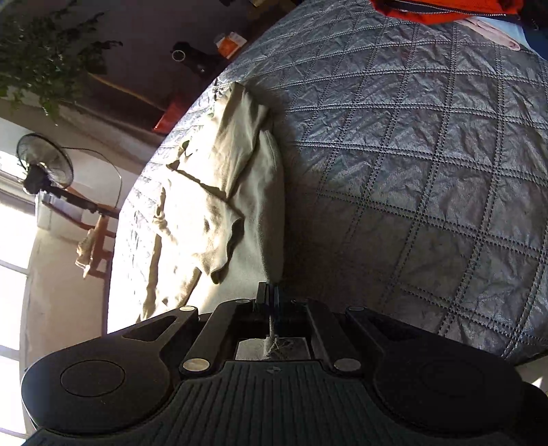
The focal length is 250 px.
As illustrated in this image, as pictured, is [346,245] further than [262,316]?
Yes

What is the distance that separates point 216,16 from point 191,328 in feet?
4.17

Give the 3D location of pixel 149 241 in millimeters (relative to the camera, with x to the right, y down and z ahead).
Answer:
(-219, 16, 408)

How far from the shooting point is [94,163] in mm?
1127

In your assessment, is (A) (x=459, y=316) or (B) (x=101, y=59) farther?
(B) (x=101, y=59)

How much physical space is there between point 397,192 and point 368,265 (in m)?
0.06

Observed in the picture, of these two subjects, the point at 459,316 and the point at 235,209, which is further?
the point at 235,209

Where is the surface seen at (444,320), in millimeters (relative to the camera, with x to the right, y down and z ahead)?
(101, 53, 120)

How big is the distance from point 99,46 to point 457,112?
1288mm

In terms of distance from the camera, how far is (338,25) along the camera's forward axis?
0.27m

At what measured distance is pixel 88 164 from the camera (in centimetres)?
111.8

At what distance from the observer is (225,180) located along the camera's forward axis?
283 millimetres

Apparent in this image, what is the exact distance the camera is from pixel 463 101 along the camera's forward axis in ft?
0.45

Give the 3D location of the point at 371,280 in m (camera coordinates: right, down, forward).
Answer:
(0.066, 0.033, 0.163)

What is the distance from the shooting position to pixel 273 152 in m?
0.26

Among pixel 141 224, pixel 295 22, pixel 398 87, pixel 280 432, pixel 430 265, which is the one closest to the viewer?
pixel 280 432

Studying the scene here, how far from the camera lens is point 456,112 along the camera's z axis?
142mm

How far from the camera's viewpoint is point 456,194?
13.3 cm

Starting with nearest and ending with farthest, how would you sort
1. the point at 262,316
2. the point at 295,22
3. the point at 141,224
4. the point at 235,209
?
1. the point at 262,316
2. the point at 235,209
3. the point at 295,22
4. the point at 141,224

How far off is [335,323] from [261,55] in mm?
477

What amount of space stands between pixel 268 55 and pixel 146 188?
0.40 metres

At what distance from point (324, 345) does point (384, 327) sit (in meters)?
0.02

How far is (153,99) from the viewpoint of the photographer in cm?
103.6
